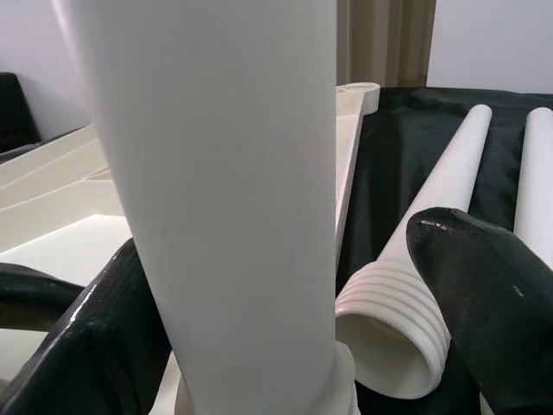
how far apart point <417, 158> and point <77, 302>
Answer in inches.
13.9 in.

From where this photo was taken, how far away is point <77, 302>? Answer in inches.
2.4 in.

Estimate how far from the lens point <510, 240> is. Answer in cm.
6.8 cm.

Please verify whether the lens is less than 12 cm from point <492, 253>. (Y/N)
Y.

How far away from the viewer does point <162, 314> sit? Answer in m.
0.065 m.

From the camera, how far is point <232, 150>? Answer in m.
0.050 m.

